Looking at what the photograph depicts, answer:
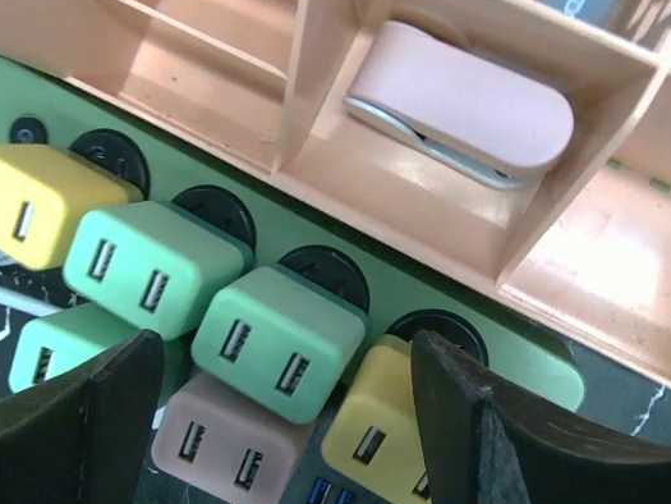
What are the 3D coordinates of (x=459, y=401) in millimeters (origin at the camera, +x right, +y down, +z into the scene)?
(22, 27, 100)

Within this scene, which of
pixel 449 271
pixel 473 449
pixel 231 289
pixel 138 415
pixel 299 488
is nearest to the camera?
pixel 473 449

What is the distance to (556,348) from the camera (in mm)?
189

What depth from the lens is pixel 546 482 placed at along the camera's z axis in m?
0.065

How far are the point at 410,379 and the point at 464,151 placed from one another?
6.5 cm

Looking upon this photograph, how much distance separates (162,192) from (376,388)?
108mm

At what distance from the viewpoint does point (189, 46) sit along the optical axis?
207mm

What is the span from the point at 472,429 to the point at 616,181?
144 mm

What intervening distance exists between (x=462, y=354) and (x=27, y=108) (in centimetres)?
18.3

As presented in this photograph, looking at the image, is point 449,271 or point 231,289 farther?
point 449,271

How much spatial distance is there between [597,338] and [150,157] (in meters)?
0.172

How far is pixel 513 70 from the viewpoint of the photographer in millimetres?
153

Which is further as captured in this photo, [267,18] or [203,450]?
[267,18]

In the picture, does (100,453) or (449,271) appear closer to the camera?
(100,453)

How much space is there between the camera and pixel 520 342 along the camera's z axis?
18.3 cm

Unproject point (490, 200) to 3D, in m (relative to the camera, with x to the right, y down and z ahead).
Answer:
(0.051, -0.017, 0.185)

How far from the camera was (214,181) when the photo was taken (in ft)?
0.647

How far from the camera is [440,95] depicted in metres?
0.152

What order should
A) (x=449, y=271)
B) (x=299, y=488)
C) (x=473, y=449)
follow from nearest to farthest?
(x=473, y=449) < (x=449, y=271) < (x=299, y=488)

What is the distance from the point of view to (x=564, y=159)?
0.156 meters

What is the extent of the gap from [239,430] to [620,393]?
0.473ft

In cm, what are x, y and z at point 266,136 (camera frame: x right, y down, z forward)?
(-2.6, -4.4, 21.1)

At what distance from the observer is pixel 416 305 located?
187mm
